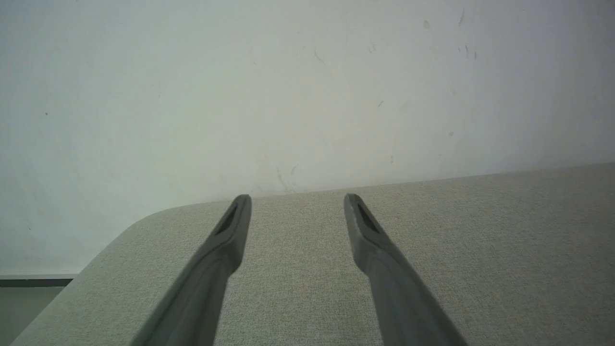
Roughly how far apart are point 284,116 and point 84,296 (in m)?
0.420

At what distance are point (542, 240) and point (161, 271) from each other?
43.5 centimetres

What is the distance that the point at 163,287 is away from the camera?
0.271m

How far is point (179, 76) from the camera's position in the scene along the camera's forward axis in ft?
1.553

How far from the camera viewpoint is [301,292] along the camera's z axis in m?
0.231

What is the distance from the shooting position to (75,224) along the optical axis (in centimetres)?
68.2

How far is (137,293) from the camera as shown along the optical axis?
270 mm

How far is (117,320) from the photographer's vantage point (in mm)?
240

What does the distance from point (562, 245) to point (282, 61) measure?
472mm

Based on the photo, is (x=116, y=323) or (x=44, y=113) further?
(x=44, y=113)

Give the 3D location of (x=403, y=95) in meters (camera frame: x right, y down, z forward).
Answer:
(0.196, -0.144, 0.475)

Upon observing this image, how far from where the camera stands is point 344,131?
518 millimetres

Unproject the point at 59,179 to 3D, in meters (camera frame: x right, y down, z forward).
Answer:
(-0.665, 0.034, 0.606)

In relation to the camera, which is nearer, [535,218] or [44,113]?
[535,218]

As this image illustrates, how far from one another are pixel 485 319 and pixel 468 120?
0.438 meters

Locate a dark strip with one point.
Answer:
(33, 281)

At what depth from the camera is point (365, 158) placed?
548mm

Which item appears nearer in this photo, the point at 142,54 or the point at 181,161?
the point at 142,54
